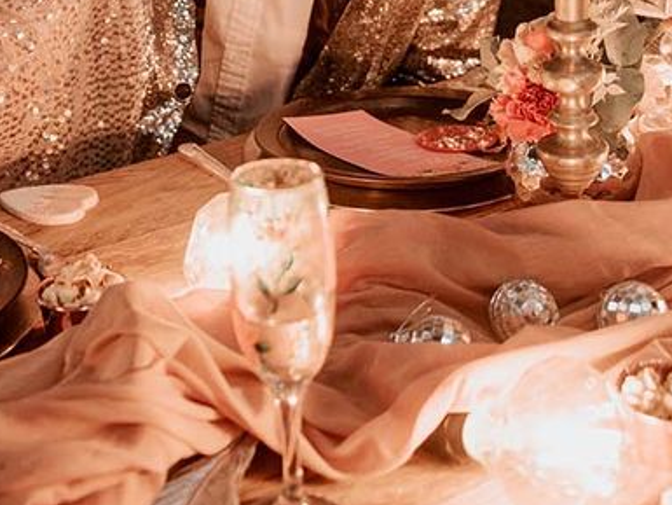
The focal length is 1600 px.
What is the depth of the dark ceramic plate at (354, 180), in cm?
176.4
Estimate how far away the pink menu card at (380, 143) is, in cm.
187.6
